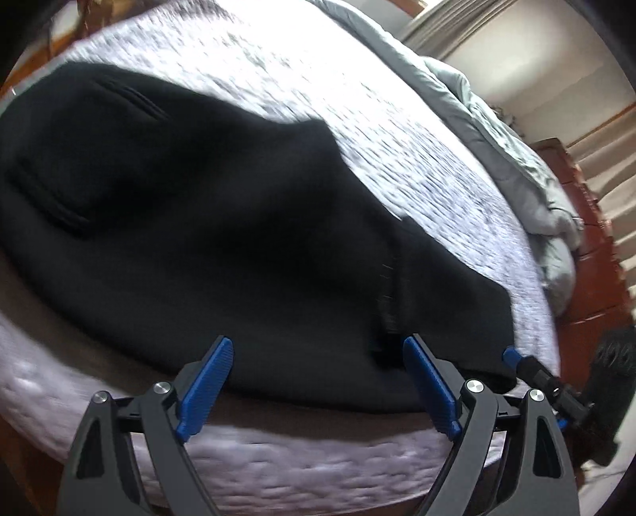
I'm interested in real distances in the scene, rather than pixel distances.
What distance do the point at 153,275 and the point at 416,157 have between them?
44.4 cm

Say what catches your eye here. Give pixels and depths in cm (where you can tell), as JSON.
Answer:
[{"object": "grey duvet", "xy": [516, 158]}, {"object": "white quilted bed", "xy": [357, 118], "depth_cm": 33.9}]

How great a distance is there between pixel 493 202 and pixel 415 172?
0.486 meters

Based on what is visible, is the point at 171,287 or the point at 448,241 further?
the point at 448,241

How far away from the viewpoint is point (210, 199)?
145 mm

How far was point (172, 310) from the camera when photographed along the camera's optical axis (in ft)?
0.394

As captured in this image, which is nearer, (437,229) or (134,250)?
(134,250)

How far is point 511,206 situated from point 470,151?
283mm

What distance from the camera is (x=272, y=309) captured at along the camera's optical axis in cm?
15.4

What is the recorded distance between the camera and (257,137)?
6.85 inches

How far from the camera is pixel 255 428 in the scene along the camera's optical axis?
0.426ft

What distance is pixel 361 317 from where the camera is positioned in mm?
183

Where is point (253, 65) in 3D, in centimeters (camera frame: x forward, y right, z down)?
(25.7, -9.5, -30.3)

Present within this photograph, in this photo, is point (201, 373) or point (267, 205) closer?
point (201, 373)

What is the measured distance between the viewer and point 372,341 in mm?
179

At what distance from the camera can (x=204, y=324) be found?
127mm

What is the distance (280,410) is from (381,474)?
0.429 feet

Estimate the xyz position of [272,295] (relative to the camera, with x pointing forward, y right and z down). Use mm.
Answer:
(157, -29, 16)
